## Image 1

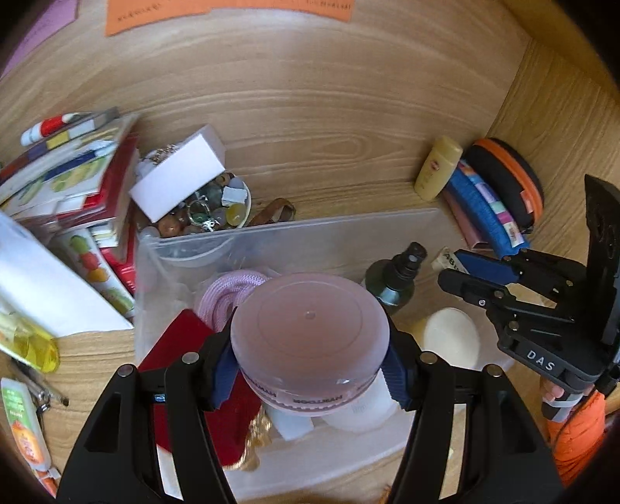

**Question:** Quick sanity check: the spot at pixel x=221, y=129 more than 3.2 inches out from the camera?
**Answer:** Yes

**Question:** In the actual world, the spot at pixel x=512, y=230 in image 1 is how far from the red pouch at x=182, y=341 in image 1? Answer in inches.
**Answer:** 15.1

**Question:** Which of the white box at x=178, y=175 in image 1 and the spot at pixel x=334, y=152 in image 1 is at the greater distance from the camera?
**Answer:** spot at pixel x=334, y=152 in image 1

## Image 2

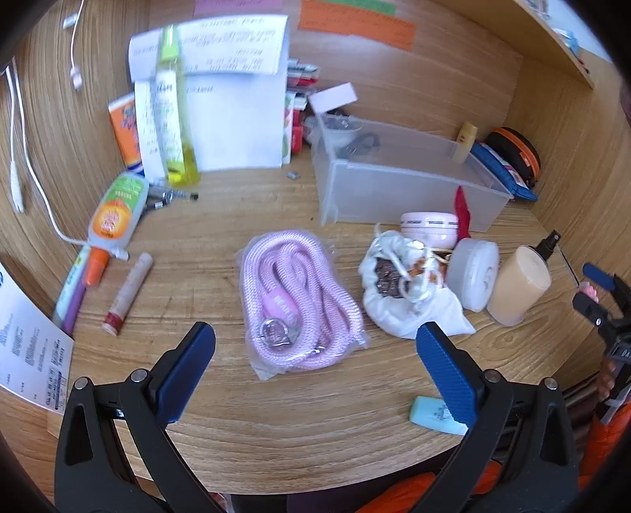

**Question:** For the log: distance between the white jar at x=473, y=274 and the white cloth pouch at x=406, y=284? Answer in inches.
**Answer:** 2.6

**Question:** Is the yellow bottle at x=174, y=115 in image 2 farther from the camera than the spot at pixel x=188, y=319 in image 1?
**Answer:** Yes

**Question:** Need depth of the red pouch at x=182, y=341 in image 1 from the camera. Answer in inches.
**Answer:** 4.3

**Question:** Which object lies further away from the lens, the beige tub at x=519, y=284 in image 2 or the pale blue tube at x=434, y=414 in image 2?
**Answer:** beige tub

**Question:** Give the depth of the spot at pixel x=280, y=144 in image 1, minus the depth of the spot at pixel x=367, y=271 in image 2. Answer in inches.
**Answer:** 2.0

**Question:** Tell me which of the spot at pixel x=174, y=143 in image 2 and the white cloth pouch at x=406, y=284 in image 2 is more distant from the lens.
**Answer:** spot at pixel x=174, y=143 in image 2

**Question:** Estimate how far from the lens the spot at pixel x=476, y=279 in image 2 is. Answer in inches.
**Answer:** 6.6

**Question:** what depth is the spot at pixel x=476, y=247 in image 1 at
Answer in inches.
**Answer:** 11.2

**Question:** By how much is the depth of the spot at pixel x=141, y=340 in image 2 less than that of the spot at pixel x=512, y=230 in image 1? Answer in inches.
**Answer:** 3.5

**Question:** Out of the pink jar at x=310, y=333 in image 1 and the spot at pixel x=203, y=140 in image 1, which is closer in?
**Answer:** pink jar at x=310, y=333 in image 1

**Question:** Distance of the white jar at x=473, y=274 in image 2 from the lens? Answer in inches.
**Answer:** 6.5

